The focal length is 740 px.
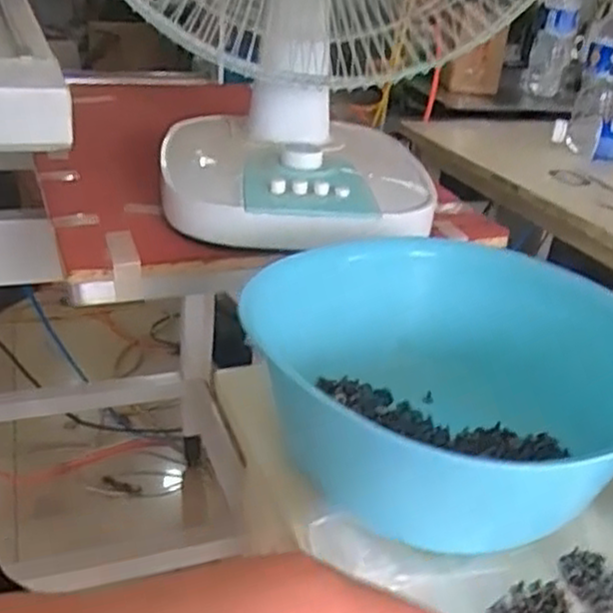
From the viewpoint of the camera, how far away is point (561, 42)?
1382 millimetres

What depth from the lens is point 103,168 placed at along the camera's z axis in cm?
107.1

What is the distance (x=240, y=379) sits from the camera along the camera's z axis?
1.673 ft

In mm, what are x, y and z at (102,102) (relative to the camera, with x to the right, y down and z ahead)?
(-266, -266, 985)

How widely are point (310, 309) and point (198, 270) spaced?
5.74 inches

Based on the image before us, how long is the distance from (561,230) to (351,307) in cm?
49.8

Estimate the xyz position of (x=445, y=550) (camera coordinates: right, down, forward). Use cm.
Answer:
(6.9, 12.1, 35.9)

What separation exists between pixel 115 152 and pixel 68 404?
1.865ft

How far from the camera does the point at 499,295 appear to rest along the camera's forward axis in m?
0.489

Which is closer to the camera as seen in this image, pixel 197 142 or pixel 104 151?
pixel 197 142

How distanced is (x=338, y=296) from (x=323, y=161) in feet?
0.683

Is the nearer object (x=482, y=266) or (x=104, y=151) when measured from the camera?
(x=482, y=266)

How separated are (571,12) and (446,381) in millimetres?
1108

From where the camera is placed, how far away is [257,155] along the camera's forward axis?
2.257ft

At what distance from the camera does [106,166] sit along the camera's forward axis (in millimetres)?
1069

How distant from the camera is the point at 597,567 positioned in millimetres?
364

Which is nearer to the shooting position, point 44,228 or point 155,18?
point 155,18

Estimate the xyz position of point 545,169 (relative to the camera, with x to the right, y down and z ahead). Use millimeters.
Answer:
(343, -196, 1067)

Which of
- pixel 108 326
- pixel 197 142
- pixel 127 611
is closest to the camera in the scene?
pixel 127 611

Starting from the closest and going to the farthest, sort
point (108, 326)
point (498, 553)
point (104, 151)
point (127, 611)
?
point (127, 611) → point (498, 553) → point (104, 151) → point (108, 326)

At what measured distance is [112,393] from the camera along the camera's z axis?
1.458m

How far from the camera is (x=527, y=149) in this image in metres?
1.112

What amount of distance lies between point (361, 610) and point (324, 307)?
287 mm
